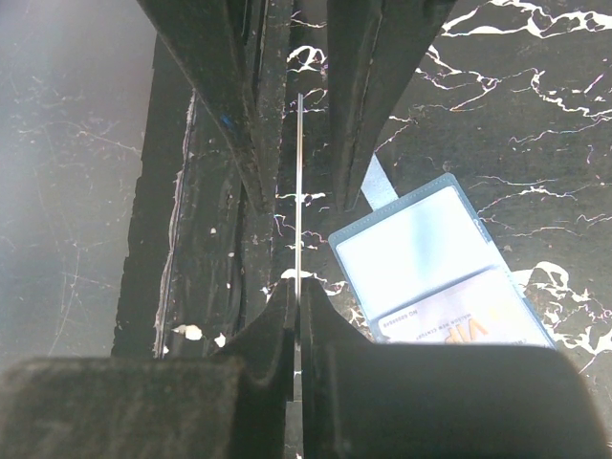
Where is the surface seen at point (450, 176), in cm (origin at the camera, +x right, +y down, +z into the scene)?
(10.5, -3.8, 30.0)

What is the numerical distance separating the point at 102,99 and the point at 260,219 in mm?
254

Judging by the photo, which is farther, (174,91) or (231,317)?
(174,91)

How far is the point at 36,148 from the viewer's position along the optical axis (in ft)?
1.60

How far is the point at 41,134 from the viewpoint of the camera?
0.49 metres

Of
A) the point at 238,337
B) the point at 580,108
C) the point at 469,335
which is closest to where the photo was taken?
the point at 238,337

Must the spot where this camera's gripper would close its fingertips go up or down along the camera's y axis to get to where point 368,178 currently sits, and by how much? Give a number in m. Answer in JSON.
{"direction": "up", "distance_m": 0.060}

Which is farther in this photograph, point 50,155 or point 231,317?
point 50,155

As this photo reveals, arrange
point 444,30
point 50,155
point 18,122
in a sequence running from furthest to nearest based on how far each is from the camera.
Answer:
1. point 18,122
2. point 50,155
3. point 444,30

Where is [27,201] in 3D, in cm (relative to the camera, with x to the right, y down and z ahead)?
(-32.0, -3.2, 47.1)

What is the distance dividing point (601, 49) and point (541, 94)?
0.05 meters

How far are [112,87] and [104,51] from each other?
5.6 centimetres

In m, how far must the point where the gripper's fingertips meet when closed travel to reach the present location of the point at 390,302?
0.16

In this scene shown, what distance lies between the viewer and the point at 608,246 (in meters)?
0.26

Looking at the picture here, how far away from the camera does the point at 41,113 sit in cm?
49.9

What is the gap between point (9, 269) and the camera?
0.46 meters

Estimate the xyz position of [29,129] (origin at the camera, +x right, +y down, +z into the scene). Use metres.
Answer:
(-0.336, -0.121, 0.499)

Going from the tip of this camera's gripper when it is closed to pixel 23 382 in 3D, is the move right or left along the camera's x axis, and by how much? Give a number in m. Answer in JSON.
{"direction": "left", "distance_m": 0.020}

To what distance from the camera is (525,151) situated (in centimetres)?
29.4

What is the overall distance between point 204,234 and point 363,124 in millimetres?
287

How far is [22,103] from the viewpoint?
51.6cm

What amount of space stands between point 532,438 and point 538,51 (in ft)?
1.15

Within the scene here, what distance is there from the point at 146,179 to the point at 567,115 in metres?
0.36

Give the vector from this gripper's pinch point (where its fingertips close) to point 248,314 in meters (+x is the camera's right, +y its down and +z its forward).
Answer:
(-0.047, 0.051, 0.200)

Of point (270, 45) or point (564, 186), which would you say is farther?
point (270, 45)

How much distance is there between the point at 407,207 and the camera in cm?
30.2

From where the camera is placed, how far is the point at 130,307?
1.264 feet
